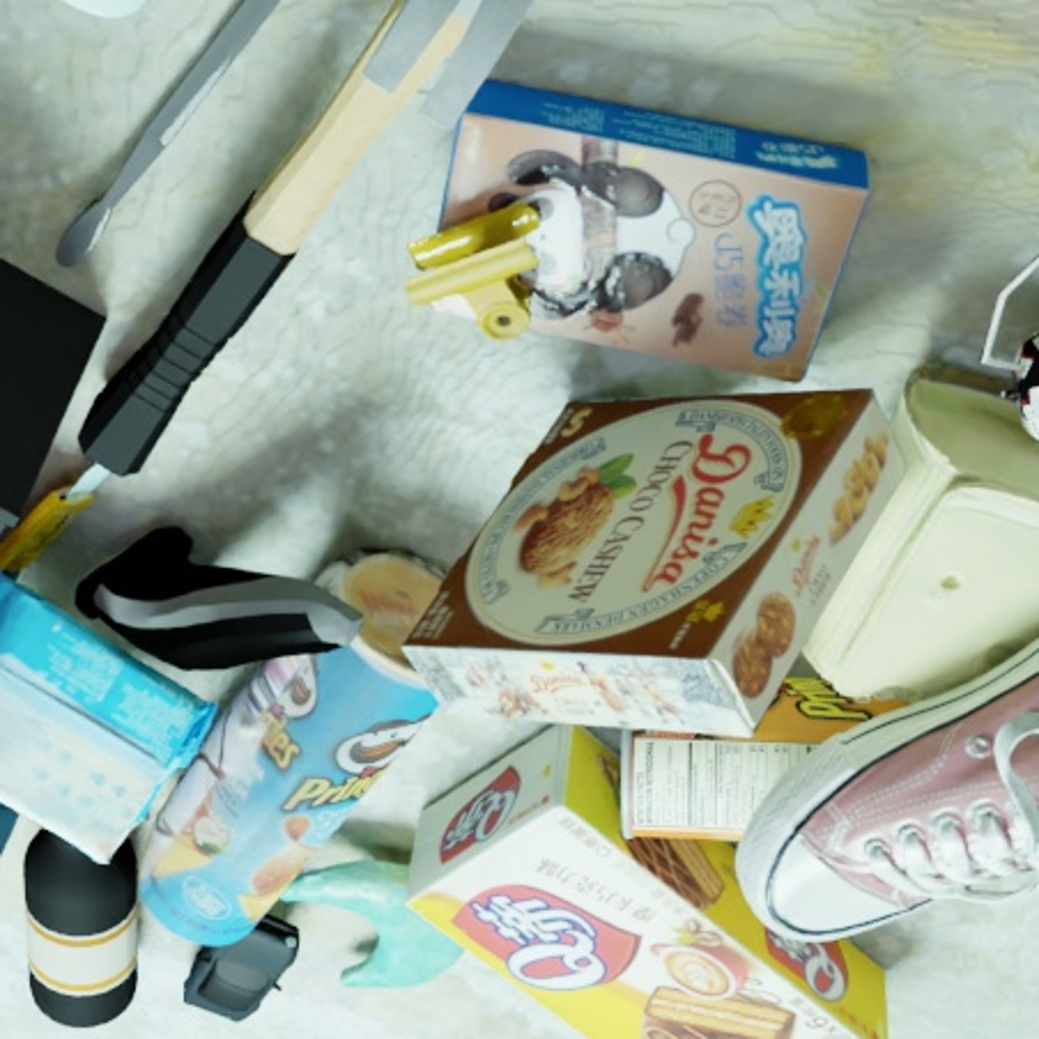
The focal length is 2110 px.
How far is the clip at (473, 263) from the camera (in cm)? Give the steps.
Opposite edges: (508, 205), (507, 339)
True size across the view ≈ 5.0 cm
Size in the image = √((508 - 507)² + (339 - 205)²) = 134 px
Distance = focal length · true size / size in the image = 2110 · 5.0 / 134 = 78.7 cm
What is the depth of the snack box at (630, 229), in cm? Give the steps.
Opposite edges: (444, 187), (843, 265)
True size across the view ≈ 15.4 cm
Size in the image = √((843 - 444)² + (265 - 187)²) = 407 px
Distance = focal length · true size / size in the image = 2110 · 15.4 / 407 = 79.8 cm
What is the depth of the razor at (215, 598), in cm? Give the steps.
Opposite edges: (114, 555), (337, 647)
True size across the view ≈ 10.5 cm
Size in the image = √((337 - 114)² + (647 - 555)²) = 241 px
Distance = focal length · true size / size in the image = 2110 · 10.5 / 241 = 91.9 cm
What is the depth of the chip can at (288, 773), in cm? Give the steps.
Opposite edges: (435, 569), (165, 926)
True size across the view ≈ 21.0 cm
Size in the image = √((435 - 165)² + (926 - 569)²) = 448 px
Distance = focal length · true size / size in the image = 2110 · 21.0 / 448 = 98.9 cm
